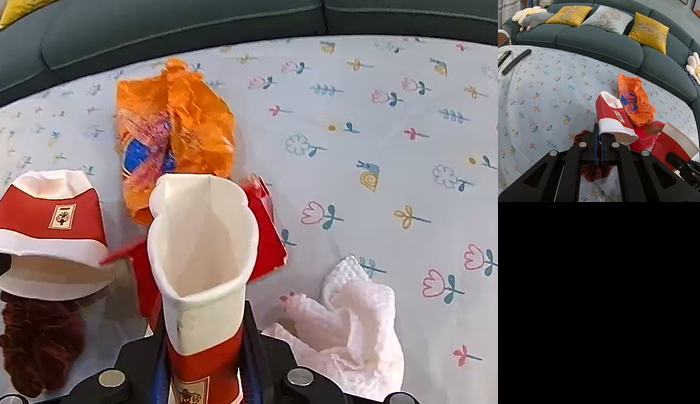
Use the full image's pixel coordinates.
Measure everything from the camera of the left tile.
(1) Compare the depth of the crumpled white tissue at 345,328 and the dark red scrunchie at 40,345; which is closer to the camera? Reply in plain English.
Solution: The crumpled white tissue is closer.
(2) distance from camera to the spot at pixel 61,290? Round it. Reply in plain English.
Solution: Approximately 16cm.
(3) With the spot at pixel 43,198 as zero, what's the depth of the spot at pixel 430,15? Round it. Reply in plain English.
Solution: Roughly 29cm.
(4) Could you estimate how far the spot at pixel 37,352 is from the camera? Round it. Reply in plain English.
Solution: Close to 15cm.
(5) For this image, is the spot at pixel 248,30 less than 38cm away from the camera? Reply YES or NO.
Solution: NO.
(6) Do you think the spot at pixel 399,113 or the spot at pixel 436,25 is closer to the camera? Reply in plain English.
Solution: The spot at pixel 399,113.
